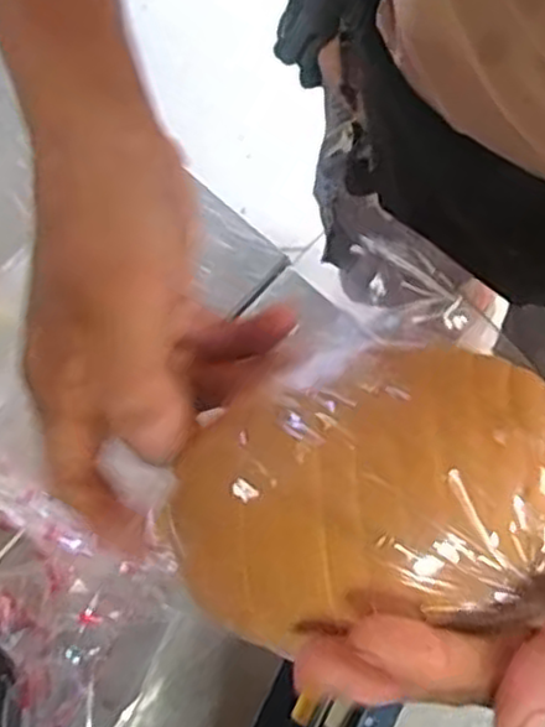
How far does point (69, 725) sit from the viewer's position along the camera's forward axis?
17.48 inches

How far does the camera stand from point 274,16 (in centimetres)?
155.9

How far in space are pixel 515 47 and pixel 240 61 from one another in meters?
1.351

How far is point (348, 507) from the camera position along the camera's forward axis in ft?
0.782

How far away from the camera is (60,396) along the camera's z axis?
29.2cm

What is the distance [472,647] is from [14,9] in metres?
0.244

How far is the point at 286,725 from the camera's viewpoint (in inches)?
19.15

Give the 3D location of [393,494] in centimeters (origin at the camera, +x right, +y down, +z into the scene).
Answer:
(3.4, 3.6, 23.5)

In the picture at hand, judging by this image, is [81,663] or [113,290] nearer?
[113,290]

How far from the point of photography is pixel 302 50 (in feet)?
1.846

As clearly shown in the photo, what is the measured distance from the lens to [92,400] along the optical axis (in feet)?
0.965

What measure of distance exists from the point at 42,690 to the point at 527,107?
353 mm

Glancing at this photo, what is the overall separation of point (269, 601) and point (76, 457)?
92 mm

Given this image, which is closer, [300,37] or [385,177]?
[385,177]

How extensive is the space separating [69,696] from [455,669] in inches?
10.86

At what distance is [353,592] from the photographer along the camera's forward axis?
23.7cm

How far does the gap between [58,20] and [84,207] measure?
7.0cm

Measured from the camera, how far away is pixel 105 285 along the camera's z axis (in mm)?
267

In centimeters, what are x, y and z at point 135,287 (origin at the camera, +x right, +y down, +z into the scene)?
(-4.1, -2.3, 26.6)

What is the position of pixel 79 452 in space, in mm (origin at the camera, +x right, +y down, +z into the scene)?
(-64, 30, 301)

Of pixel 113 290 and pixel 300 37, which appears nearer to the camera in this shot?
pixel 113 290

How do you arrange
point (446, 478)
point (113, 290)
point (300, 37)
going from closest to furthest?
point (446, 478)
point (113, 290)
point (300, 37)

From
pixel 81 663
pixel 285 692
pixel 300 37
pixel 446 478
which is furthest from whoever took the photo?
pixel 300 37
